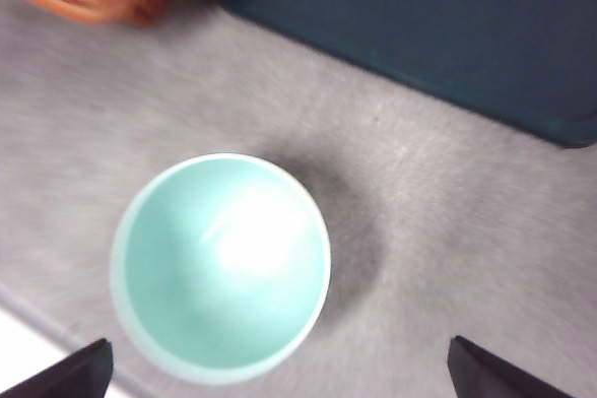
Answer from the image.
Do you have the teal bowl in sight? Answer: Yes
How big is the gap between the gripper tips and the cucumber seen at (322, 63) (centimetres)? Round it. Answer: No cucumber in this image
